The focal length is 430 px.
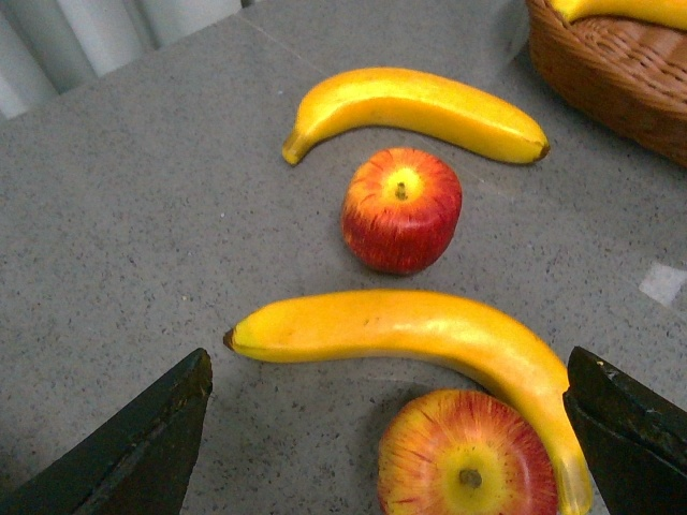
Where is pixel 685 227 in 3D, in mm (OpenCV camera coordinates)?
(233, -25, 289)

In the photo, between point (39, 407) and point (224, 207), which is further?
point (224, 207)

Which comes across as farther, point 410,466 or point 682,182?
point 682,182

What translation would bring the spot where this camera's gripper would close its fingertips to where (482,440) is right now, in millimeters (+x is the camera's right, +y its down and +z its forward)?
(43, 44, 57)

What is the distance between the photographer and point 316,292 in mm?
269

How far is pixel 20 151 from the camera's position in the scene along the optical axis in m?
0.340

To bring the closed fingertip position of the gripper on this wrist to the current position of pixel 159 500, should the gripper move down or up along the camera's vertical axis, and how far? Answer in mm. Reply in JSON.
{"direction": "down", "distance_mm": 22}

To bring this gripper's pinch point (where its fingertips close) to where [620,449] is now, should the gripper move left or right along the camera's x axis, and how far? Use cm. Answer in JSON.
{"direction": "right", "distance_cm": 4.4}

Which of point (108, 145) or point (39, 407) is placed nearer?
point (39, 407)

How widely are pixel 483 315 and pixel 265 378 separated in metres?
0.125

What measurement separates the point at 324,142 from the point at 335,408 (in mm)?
198

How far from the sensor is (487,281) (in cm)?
26.6

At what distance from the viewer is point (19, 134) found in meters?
0.351

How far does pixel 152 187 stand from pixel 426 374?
0.779ft

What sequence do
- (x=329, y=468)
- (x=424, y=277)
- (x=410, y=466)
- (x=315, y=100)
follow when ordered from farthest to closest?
1. (x=315, y=100)
2. (x=424, y=277)
3. (x=329, y=468)
4. (x=410, y=466)

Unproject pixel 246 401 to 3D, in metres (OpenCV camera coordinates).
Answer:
(-0.054, 0.076, 0.237)

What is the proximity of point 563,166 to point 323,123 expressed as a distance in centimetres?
18.0

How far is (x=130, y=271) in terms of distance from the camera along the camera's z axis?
0.279m

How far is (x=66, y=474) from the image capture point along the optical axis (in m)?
0.063

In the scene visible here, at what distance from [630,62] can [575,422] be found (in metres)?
0.384

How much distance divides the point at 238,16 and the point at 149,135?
0.186 m

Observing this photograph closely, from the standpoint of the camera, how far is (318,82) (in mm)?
373

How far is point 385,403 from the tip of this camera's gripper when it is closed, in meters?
0.139

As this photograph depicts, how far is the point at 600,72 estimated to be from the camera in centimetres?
28.8

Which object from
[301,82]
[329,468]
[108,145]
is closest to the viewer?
[329,468]

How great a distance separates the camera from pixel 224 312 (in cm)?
26.5

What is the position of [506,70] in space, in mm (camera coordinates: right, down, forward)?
(145, -172, 378)
